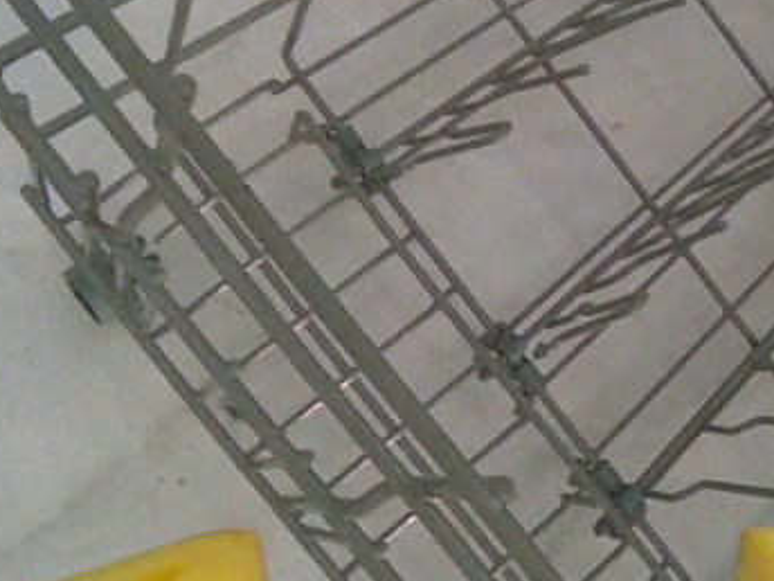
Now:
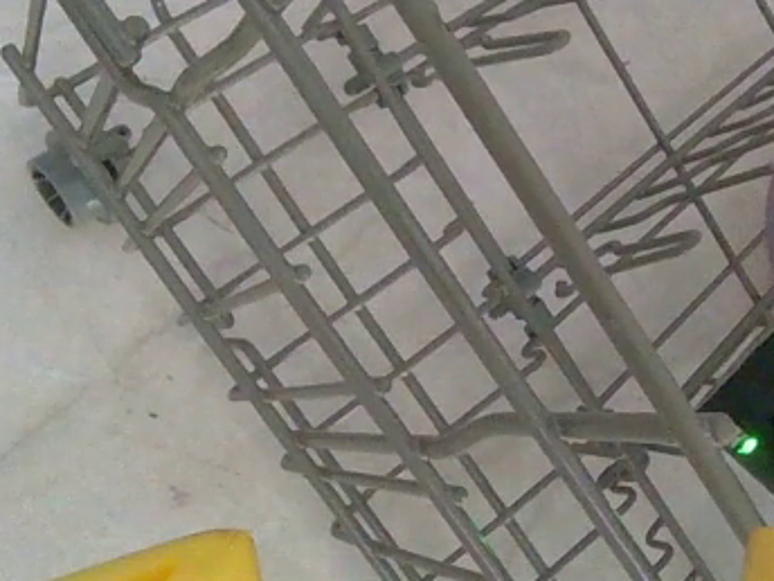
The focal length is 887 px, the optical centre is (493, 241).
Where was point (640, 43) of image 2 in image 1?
[628, 107]
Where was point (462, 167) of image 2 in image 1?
[457, 239]
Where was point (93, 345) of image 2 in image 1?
[126, 423]
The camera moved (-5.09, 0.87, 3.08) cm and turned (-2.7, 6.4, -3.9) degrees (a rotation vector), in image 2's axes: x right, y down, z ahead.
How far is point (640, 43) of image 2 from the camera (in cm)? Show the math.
Same point in image 1: (628, 107)
Lens distortion: small
Corrected for the turn = (628, 107) rotated by (2.7, -6.4, 3.9) degrees = (539, 72)
Parallax in x = 539 − 640 = -101 px
Pixels from centre = 539 − 493 = 46 px
Depth = (focal length × move right − pixels from centre × move ahead) ÷ parallax = (887 × (-5.09) − 46 × 3.08) ÷ (-101) = (-4514.83 − 141.68) ÷ (-101) = -4656.51 ÷ (-101) = 46.1 cm
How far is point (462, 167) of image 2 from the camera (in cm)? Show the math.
Same point in image 1: (457, 239)
Lens distortion: small
Corrected for the turn = (457, 239) rotated by (2.7, -6.4, 3.9) degrees = (358, 191)
Parallax in x = 358 − 462 = -104 px
Pixels from centre = 358 − 493 = -135 px
Depth = (focal length × move right − pixels from centre × move ahead) ÷ parallax = (887 × (-5.09) − (-135) × 3.08) ÷ (-104) = (-4514.83 − (-415.8)) ÷ (-104) = -4099.03 ÷ (-104) = 39.4 cm
